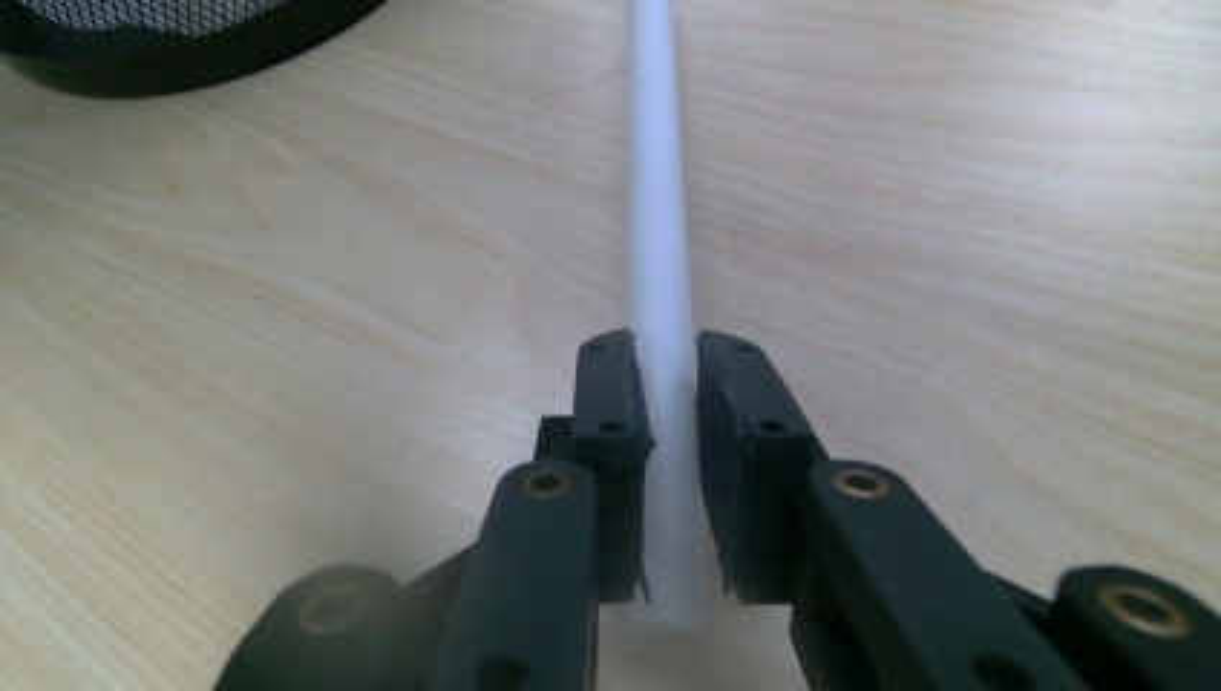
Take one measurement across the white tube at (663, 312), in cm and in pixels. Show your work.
True span ≈ 1.2 cm
Edges: (630, 315), (691, 311)
Span in the image = √((691 − 630)² + (315 − 311)²) = 61 px
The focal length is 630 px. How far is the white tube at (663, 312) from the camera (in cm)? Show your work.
Depth = focal length × true span ÷ span in the image = 630 × 1.2 ÷ 61 = 12.4 cm
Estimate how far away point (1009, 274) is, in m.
0.14
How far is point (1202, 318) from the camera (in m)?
0.13
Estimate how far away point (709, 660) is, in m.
0.10
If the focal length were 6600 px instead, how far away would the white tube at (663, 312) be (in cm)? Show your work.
Depth = focal length × true span ÷ span in the image = 6600 × 1.2 ÷ 61 = 129.8 cm
